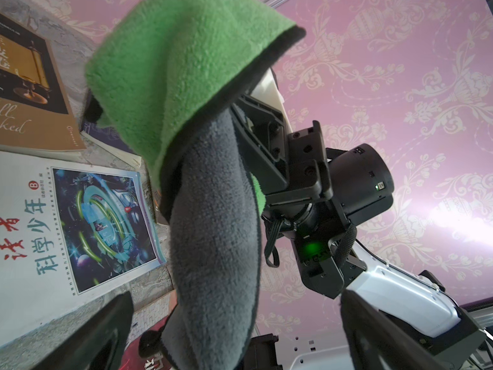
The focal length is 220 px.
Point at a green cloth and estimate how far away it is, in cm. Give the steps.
Pixel: (189, 38)
Opposite edges: (123, 20), (214, 96)
Apparent size = √((214 − 123)² + (96 − 20)²) = 119 px
True size ≈ 4.7 cm
Distance = focal length × true size / apparent size = 220 × 4.7 / 119 = 8.7 cm
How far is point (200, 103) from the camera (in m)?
0.09
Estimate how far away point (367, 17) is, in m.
0.63
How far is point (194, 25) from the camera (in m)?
0.09
